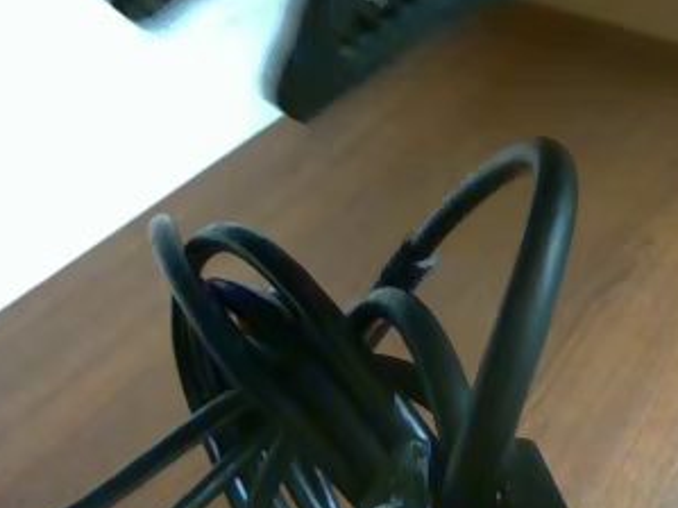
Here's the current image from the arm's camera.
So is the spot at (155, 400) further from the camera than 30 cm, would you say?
Yep

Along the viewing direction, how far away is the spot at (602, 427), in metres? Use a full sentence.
Relative to the camera, the spot at (602, 427) sits at a depth of 0.512 m.

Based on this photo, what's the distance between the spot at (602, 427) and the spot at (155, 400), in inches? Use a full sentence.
Measured point to point, the spot at (602, 427) and the spot at (155, 400) are 13.0 in apart.

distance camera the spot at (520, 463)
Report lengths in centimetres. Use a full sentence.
In this image, the depth of the spot at (520, 463) is roughly 8.3 cm.

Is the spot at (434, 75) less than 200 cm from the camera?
Yep

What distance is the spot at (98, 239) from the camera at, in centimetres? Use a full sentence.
Seen from the camera, the spot at (98, 239) lies at a depth of 72.4 cm.

